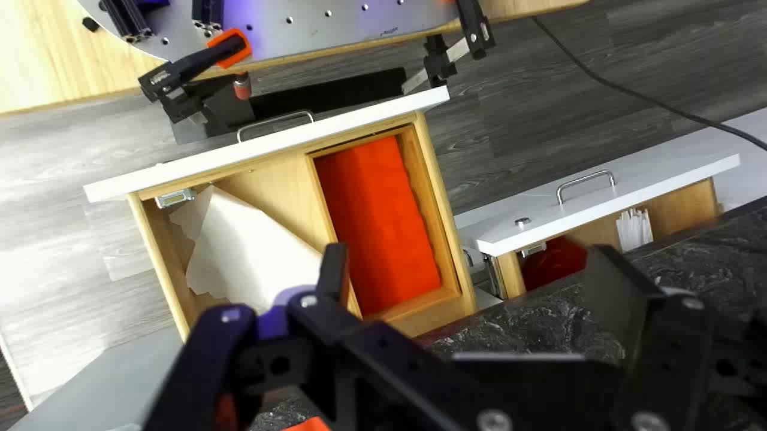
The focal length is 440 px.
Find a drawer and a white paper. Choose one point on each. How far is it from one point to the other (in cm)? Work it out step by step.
Drawer: at (262, 169), depth ≈ 61.6 cm
White paper: at (254, 261), depth ≈ 62.0 cm
Offset across the image ≈ 13.0 cm
Depth offset = 62.0 - 61.6 = 0.4 cm
Distance = sqrt(offset across the image^2 + depth offset^2) = sqrt(13.0^2 + 0.4^2) = 13.0 cm
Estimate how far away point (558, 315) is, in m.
0.575
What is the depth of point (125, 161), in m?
1.238
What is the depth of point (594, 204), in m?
0.650
